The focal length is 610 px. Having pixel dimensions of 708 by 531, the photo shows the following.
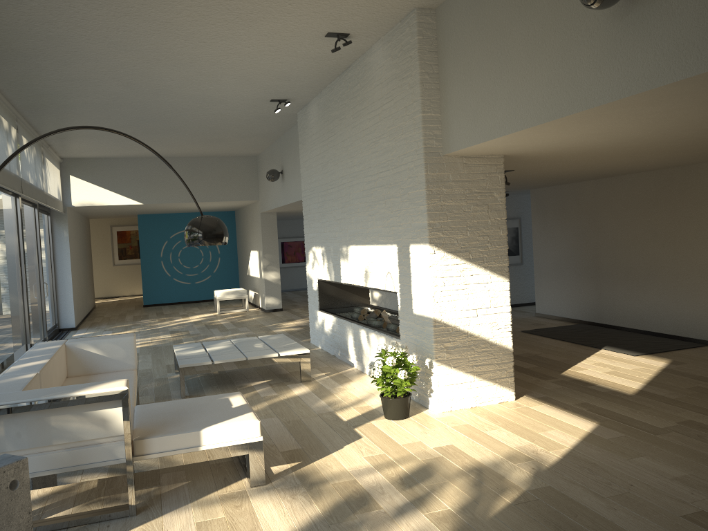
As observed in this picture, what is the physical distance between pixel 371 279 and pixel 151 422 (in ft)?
8.99

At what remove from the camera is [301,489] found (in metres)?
3.37

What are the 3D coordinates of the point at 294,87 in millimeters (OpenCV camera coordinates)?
(-657, -1868, 6731)

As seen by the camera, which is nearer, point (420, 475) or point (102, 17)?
point (420, 475)

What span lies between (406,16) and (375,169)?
1.36 meters

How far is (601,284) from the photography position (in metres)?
8.05

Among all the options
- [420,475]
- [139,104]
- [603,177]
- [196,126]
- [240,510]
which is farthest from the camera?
[196,126]

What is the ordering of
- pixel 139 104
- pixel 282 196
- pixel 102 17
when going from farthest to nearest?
pixel 282 196
pixel 139 104
pixel 102 17

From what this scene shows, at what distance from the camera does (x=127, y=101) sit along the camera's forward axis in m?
6.93

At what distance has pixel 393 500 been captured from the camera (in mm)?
3166

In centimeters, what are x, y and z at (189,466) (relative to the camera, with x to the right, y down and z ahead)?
(-103, 130, 383)

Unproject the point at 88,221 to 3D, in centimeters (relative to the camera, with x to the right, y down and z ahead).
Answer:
(-647, -88, 1492)

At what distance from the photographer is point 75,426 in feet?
10.3

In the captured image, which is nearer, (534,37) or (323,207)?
(534,37)

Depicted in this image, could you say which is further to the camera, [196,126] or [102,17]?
[196,126]

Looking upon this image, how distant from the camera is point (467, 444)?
3948 mm

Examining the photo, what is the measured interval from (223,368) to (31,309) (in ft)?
12.9

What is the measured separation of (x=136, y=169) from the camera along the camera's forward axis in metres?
11.2

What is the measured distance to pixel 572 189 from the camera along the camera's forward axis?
8.47m

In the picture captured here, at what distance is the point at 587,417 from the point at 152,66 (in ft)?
15.6

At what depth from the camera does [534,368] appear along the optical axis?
5.98m

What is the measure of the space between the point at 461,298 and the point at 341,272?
2192mm

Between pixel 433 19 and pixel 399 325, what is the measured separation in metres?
2.46
